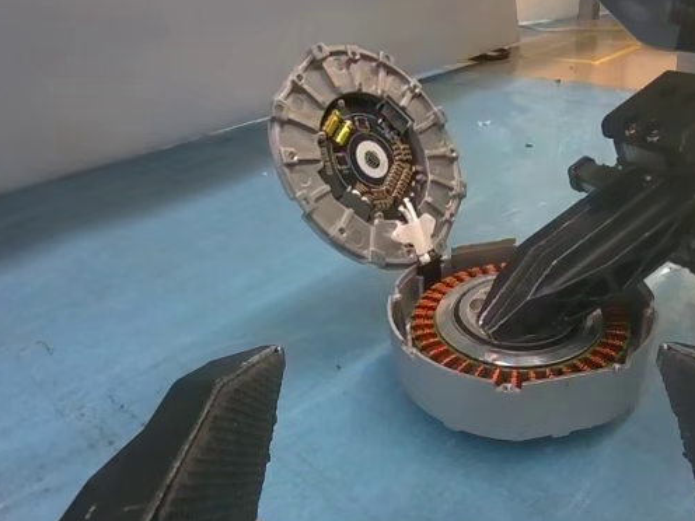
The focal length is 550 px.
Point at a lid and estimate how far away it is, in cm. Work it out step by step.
Pixel: (360, 143)
Endpoints: (289, 78), (447, 236)
Size in pixels = sqrt((447 - 289)**2 + (236 - 78)**2) = 223 px
Actual size ~ 9.1 cm
Distance from the camera = focal length * actual size / size in pixels = 550 * 9.1 / 223 = 22.4 cm
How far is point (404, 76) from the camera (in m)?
0.235
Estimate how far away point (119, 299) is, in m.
0.304
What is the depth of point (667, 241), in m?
0.165
